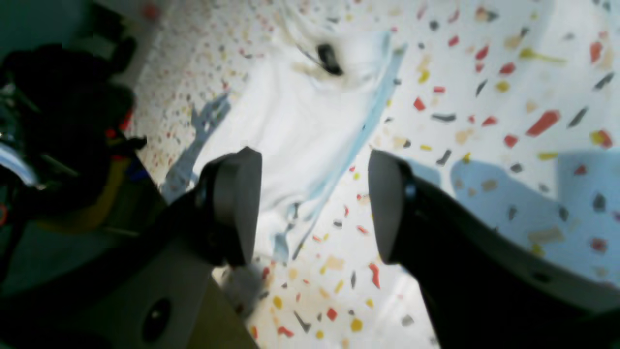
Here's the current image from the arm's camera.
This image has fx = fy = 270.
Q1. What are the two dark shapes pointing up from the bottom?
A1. They are the fingers of the gripper.

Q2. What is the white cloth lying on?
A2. A speckled, terrazzo-patterned surface.

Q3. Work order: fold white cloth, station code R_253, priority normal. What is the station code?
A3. The station code is R_253.

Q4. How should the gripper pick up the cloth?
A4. Pinch a raised fold or edge gently and lift it slowly so it doesn't slip.

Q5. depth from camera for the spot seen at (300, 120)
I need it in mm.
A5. 310

